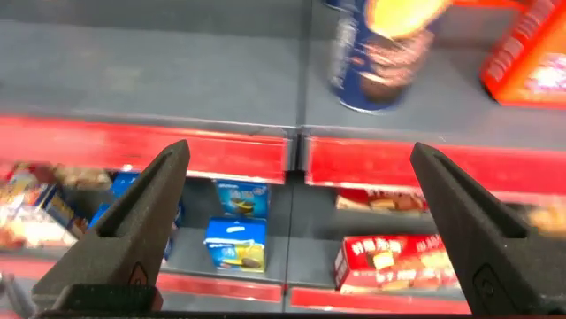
Where would the orange box seen at column 523, row 70 land, bottom or top, once the image is given a quarter-turn counterclockwise?
A: top
B: bottom

A

If someone blew on the orange box seen at column 523, row 70 from the side facing away from the middle of the photo, which way would it drift in the image, left or right?
A: left
B: right

A

